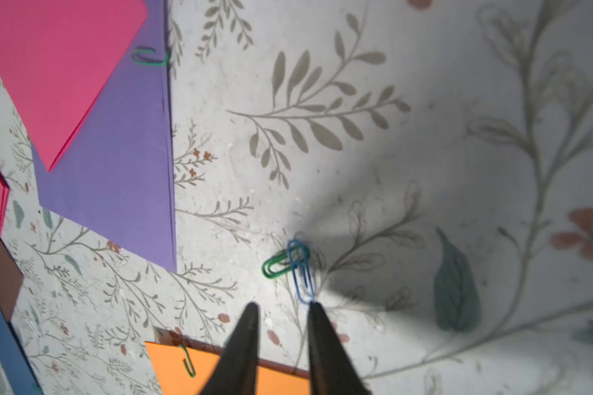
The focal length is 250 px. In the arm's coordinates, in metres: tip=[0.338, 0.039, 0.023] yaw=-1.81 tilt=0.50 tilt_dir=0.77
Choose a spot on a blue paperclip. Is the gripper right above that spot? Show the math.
Blue paperclip: at (301, 264)
Spot straight below the gripper: (302, 293)
Offset right in the image ≈ 0.000 m
Offset up in the image ≈ 0.014 m
Image right, in the arm's axes = (cos(yaw), sin(yaw)) = (cos(-1.81), sin(-1.81)) = (-0.237, -0.972)
Image up, in the arm's axes = (-sin(yaw), cos(yaw)) = (0.972, -0.237)
Move = offset right · image right + offset up · image up = 0.000 · (-0.237, -0.972) + 0.014 · (0.972, -0.237) = (0.014, -0.003) m
New position = tip + move = (0.338, 0.039) + (0.014, -0.003) = (0.352, 0.036) m
Length of the move = √(0.014² + (-0.003)²) = 0.014 m
Lined up (within 0.02 m)? 0.014 < 0.02, so yes
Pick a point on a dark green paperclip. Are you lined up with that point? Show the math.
Dark green paperclip: at (187, 363)
Spot straight below the gripper: (302, 293)
Offset right in the image ≈ -0.078 m
Offset up in the image ≈ -0.073 m
Image right, in the arm's axes = (cos(yaw), sin(yaw)) = (cos(-1.81), sin(-1.81)) = (-0.237, -0.972)
Image up, in the arm's axes = (-sin(yaw), cos(yaw)) = (0.972, -0.237)
Move = offset right · image right + offset up · image up = -0.078 · (-0.237, -0.972) + (-0.073) · (0.972, -0.237) = (-0.052, 0.093) m
New position = tip + move = (0.338, 0.039) + (-0.052, 0.093) = (0.286, 0.132) m
Length of the move = √((-0.052)² + 0.093²) = 0.107 m
Lined up (within 0.02 m)? 0.107 ≥ 0.02, so no
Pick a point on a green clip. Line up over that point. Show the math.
Green clip: at (138, 50)
Spot straight below the gripper: (302, 293)
Offset right in the image ≈ -0.083 m
Offset up in the image ≈ 0.100 m
Image right, in the arm's axes = (cos(yaw), sin(yaw)) = (cos(-1.81), sin(-1.81)) = (-0.237, -0.972)
Image up, in the arm's axes = (-sin(yaw), cos(yaw)) = (0.972, -0.237)
Move = offset right · image right + offset up · image up = -0.083 · (-0.237, -0.972) + 0.100 · (0.972, -0.237) = (0.117, 0.057) m
New position = tip + move = (0.338, 0.039) + (0.117, 0.057) = (0.455, 0.096) m
Length of the move = √(0.117² + 0.057²) = 0.130 m
Lined up before moving (within 0.02 m)? 0.130 ≥ 0.02, so no
